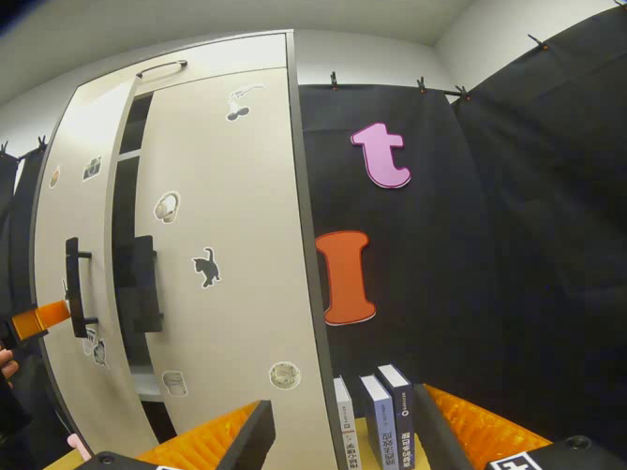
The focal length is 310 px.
So how far away from us is the surface at x=345, y=406 in this picture (centimeters)? No need to be exact. Answer in JSON. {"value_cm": 51}
Camera-to-surface at x=212, y=93 range (centimeters)? No need to be exact. Answer in JSON. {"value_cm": 46}
I'd like to know the distance between the surface at x=322, y=247 and the surface at x=345, y=406. Use centimeters. No need to be exact. Answer in JSON. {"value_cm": 52}
180 centimeters: is the surface at x=529, y=313 farther than that from the camera? Answer in JSON. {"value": false}
For this image, determine the depth of the surface at x=225, y=354. Use centimeters. No need to be exact. Answer in JSON. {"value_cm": 37}
